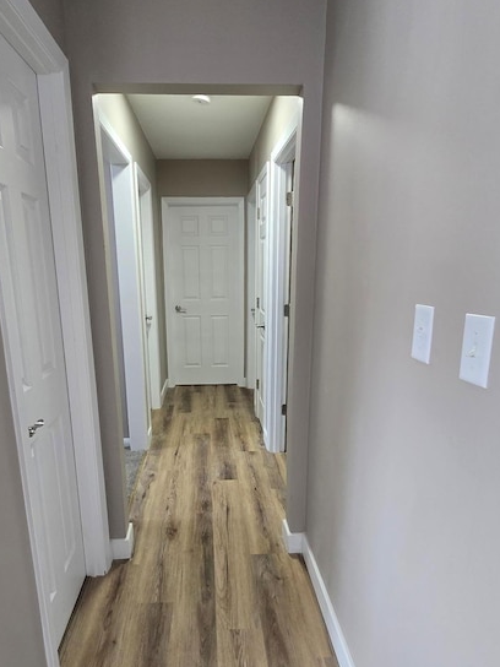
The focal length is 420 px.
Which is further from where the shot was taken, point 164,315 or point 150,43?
point 164,315

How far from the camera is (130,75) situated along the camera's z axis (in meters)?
1.62

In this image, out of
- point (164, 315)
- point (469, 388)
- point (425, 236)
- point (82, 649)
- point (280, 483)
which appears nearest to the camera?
point (469, 388)

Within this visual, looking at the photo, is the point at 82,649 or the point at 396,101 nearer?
the point at 396,101

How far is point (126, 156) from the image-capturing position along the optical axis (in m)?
2.70

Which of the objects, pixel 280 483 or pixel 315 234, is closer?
pixel 315 234

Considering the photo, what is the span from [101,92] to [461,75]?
4.48ft

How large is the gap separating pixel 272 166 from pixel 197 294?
2045 mm

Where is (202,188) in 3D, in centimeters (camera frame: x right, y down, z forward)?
(-51, -147, 448)

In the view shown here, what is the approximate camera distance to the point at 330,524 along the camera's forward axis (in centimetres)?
158

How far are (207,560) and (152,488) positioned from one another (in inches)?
30.5

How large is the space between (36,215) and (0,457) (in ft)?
2.90

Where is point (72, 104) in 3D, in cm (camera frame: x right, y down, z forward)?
(-67, -84, 162)

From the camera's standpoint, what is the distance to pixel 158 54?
1616 millimetres

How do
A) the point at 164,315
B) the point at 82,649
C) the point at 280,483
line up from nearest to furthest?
1. the point at 82,649
2. the point at 280,483
3. the point at 164,315

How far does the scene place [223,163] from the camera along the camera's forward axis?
175 inches

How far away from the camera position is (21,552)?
99 centimetres

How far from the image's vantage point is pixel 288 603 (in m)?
1.67

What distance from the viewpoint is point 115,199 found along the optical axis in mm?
2963

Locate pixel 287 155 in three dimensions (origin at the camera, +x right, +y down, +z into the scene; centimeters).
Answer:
(20, -101, 256)

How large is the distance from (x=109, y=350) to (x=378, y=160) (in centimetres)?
123

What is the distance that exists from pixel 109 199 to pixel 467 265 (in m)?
2.72

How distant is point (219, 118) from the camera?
10.6 ft
